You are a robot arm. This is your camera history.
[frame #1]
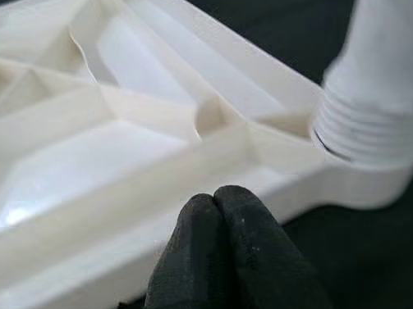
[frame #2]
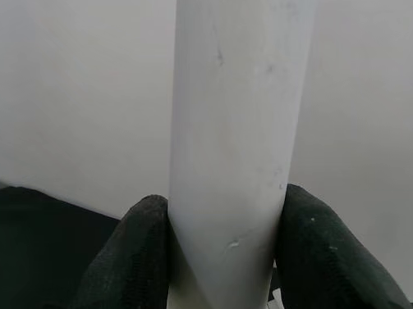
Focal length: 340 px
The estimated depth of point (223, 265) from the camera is 7.8 cm.
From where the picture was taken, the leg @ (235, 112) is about 6.9 cm away.
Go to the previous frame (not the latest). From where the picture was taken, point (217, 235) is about 7.2 cm away.
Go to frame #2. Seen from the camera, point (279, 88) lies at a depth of 7.0 cm.
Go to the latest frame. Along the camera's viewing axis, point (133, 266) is 6.4 cm out.
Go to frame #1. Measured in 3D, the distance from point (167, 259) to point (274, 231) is 2.3 cm.
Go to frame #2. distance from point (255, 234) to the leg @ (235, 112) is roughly 2.8 cm
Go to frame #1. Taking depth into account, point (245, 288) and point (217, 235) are 1.3 cm apart.
